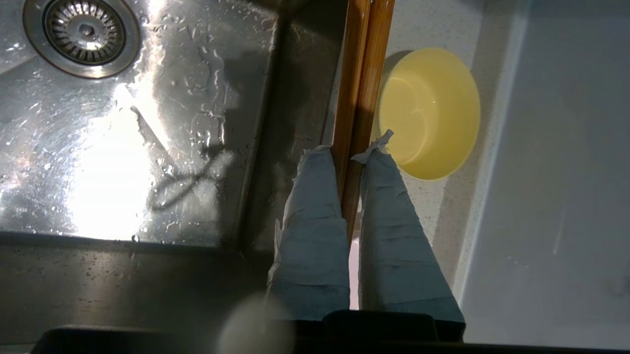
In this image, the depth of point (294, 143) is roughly 39cm.
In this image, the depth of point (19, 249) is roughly 37cm.
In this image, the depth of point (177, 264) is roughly 42cm.
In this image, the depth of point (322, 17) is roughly 37cm.
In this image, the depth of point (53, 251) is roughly 38cm.
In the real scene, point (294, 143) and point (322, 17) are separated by 15cm, point to point.
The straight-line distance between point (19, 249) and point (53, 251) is 3cm.
